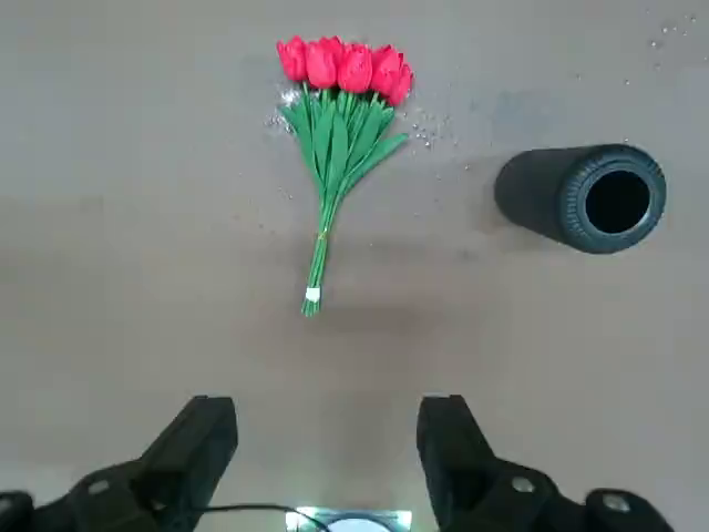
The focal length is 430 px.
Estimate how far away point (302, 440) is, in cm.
64.1
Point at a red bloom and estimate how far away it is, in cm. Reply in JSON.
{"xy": [291, 52], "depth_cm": 48.2}
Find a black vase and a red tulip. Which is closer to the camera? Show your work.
Black vase: pixel (594, 198), depth ≈ 37.2 cm
Red tulip: pixel (321, 67), depth ≈ 47.8 cm
Comparison: 37.2 < 47.8
Closer to the camera: black vase
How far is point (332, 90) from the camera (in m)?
0.514
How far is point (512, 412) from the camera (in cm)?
62.4
